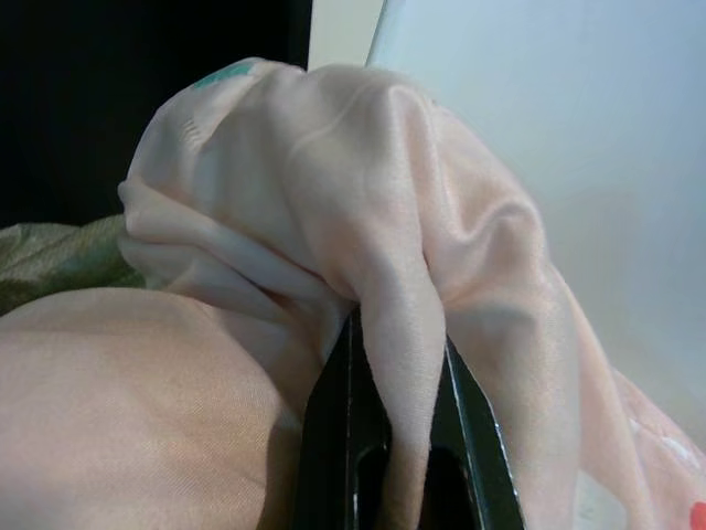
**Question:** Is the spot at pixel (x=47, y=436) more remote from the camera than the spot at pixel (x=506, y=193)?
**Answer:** No.

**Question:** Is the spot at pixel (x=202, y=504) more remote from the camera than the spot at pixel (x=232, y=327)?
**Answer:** No.

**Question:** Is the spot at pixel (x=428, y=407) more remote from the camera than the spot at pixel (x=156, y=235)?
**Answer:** No.

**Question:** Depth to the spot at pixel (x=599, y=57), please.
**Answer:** Somewhere near 30.2 cm.

